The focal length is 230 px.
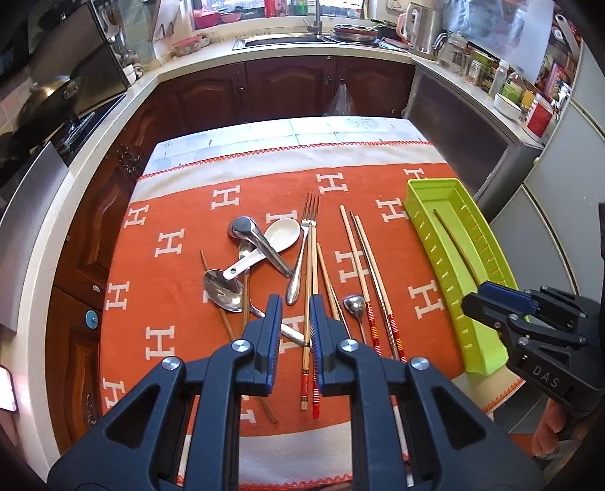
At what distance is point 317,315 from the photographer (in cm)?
9.6

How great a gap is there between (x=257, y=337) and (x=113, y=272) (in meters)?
0.338

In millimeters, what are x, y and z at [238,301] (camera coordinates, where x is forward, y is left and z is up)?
(258, 67, -74)

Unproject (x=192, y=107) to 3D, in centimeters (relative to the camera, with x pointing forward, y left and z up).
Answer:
(77.9, 42.5, 53.2)

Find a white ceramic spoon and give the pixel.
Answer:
(280, 234)

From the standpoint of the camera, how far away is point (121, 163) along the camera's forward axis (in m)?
0.470

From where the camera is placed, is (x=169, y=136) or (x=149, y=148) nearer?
(x=149, y=148)

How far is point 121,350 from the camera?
22.0 centimetres

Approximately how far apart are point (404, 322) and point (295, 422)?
0.172 m

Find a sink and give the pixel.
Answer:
(280, 39)

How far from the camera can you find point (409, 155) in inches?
16.69

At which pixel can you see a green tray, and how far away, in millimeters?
(453, 286), 237 millimeters

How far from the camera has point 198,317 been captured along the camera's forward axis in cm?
25.5

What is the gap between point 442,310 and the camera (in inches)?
9.91

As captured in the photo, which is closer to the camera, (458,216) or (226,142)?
(458,216)

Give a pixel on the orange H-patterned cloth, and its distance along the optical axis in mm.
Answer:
(170, 211), 345 mm

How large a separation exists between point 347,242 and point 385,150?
248 mm

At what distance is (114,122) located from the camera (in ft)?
1.308

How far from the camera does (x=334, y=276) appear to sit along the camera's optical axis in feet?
0.932

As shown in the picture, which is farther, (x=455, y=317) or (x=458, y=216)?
(x=458, y=216)

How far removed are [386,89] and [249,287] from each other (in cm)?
106.0

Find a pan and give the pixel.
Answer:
[49, 98]

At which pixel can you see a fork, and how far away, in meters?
(302, 246), 0.303 meters
